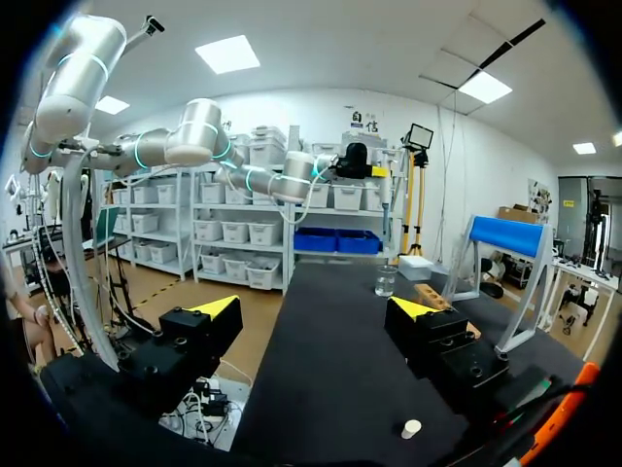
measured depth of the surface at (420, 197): 207 cm
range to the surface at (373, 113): 237 cm
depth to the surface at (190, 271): 248 cm
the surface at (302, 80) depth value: 219 cm
